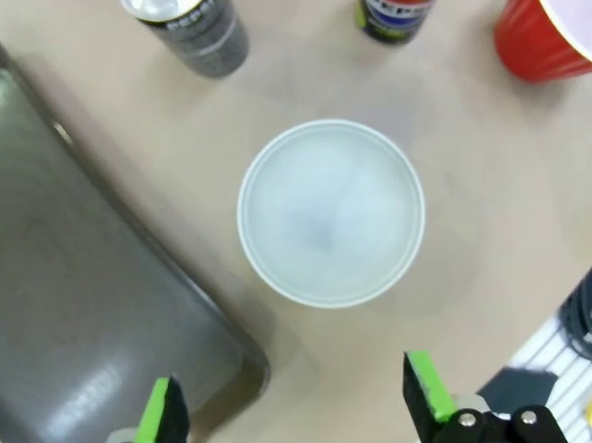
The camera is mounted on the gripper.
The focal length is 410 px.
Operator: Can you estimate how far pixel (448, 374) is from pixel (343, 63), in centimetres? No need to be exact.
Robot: Around 25 cm.
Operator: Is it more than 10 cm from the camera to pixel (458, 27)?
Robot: Yes.
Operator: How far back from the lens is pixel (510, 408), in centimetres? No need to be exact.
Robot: Around 42 cm.
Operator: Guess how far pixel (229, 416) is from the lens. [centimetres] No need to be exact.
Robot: Around 27 cm.
